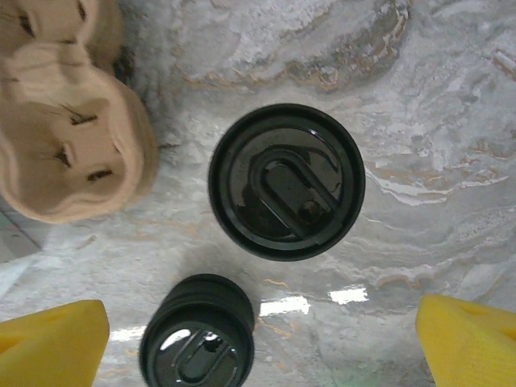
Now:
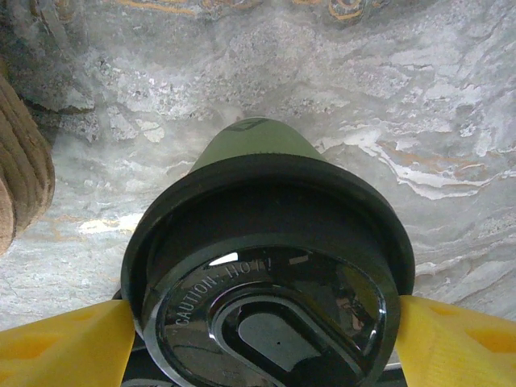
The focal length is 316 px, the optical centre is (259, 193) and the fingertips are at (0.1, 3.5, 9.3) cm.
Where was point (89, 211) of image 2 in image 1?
[163, 216]
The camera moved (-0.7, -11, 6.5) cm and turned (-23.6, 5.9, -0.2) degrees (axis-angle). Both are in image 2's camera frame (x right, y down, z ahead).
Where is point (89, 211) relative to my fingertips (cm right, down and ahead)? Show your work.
Same point in image 1: (163, 216)
Lens distortion: small
With the camera's turn undone = (163, 216) rotated by (23.6, -5.9, 0.2) degrees = (119, 79)
Shift in y = 79 - 211 = -132 px
Pixels from centre = 79 - 193 = -114 px
Depth = (focal length × move down - pixels from centre × move ahead) / shift = (316 × (-11) - (-114) × 6.5) / (-132) = (-3476 - (-741)) / (-132) = -2735 / (-132) = 20.7 cm
Right of the camera = (x - centre x) × depth / focal length = (89 - 259) × 20.7 / 316 = -11.1 cm
Down from the camera = (y - centre y) × depth / focal length = (211 - 193) × 20.7 / 316 = 1.2 cm
Offset = (right, down, depth) - fingertips = (-11.1, 1.2, 20.7) - (0.1, 3.5, 9.3) = (-11.2, -2.3, 11.4) cm
Between the fingers? no
